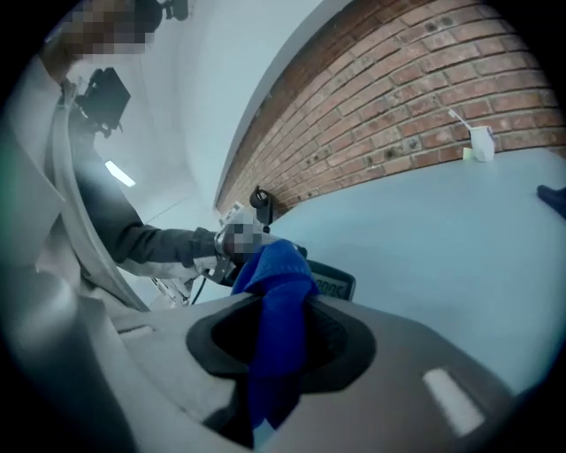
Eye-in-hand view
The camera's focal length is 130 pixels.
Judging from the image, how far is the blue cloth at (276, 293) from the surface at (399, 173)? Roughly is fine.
Around 624 millimeters.

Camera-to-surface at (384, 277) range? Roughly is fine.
170 millimeters, roughly.

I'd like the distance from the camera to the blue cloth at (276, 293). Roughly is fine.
92 millimeters from the camera.

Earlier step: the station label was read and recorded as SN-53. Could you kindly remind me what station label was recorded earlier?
The station label recorded earlier was SN-53.

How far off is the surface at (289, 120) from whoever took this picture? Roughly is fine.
Maybe 633 millimeters.

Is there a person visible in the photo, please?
Yes, on the left.

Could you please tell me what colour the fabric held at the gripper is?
The fabric is blue.

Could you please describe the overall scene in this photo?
A blue cloth is held at the gripper in the foreground, above a pale table or similar flat surface. A person in a dark and light jacket is on the left, with their face blurred out. A brick wall runs along the back, and a small white container stands near it.

